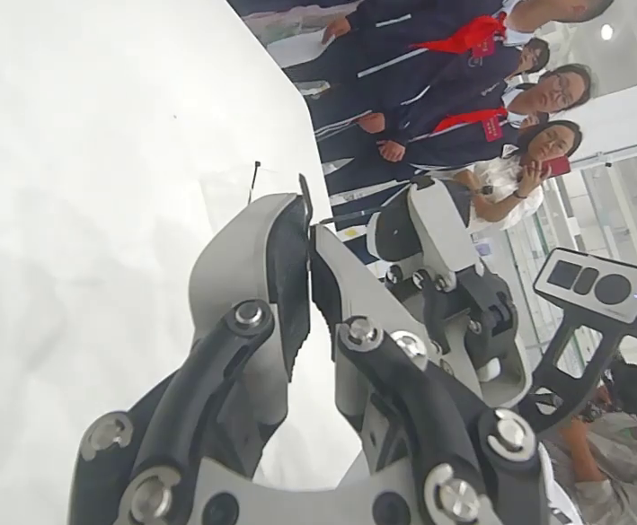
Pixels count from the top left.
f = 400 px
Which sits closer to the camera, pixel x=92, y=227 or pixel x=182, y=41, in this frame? pixel x=92, y=227
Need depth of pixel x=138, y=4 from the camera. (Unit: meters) 0.283 m
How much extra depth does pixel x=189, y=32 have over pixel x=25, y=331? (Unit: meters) 0.178 m
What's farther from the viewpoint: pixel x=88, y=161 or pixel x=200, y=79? pixel x=200, y=79
